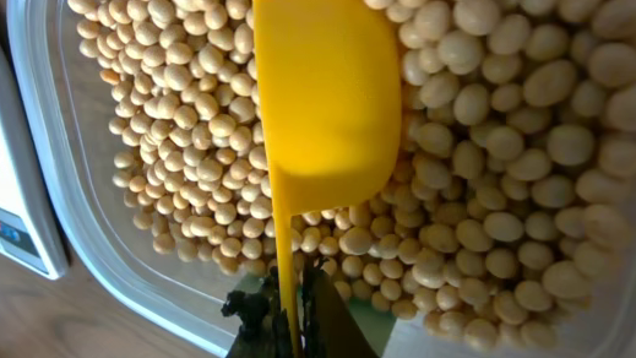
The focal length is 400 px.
What distance is pixel (65, 305) from the camera at? Give it in centimetres. A rough figure will do. Number only. Answer: 33
Is pixel (489, 314) more distant from the camera than 4 cm? Answer: yes
Along the viewing direction, how far away is pixel (509, 58)? Give it in centimetres. A rough figure will do. Number only. Answer: 7
Estimate how far from the lens pixel (570, 253) is. Give it in centimetres. A rough figure will do. Number only. Answer: 8
How far back from the lens is pixel (547, 200)? Give it in centimetres. A rough figure will do. Number only. Answer: 8
Give an estimate of the distance between pixel (509, 58) and pixel (547, 200). Give it in centimetres. A rough figure will do. Number only. Answer: 3
